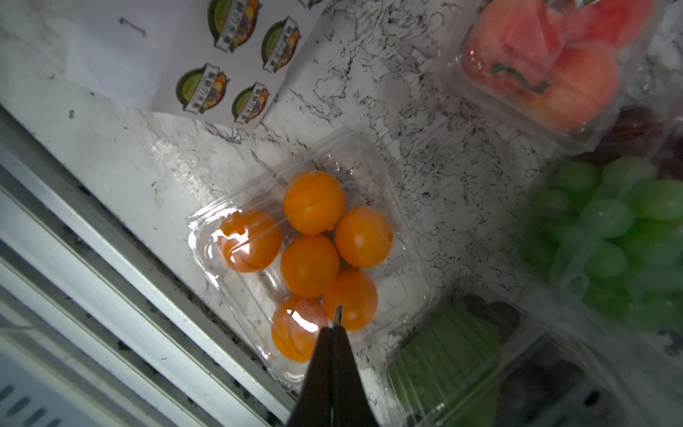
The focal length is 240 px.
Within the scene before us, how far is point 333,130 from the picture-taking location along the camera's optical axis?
14.7 centimetres

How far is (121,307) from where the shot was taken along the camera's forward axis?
14.5 cm

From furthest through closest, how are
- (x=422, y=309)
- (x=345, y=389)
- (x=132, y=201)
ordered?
(x=422, y=309) → (x=132, y=201) → (x=345, y=389)

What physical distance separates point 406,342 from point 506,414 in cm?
7.1

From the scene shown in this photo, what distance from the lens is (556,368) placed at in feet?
0.381

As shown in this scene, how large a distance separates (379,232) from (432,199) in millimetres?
60

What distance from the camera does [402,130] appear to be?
15.3cm

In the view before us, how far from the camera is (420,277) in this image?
0.566ft

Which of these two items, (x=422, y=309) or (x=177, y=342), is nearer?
(x=177, y=342)

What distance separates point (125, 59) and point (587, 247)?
0.215 meters

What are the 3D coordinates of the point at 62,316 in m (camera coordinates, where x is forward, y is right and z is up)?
(0.142, -0.161, -0.061)

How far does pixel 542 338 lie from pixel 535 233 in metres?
0.068

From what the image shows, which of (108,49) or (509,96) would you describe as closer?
(108,49)

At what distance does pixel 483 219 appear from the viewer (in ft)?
0.562

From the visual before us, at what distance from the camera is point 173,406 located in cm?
16.0

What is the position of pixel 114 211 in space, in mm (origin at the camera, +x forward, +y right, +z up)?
(137, -125, -3)

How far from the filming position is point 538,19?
0.114 meters
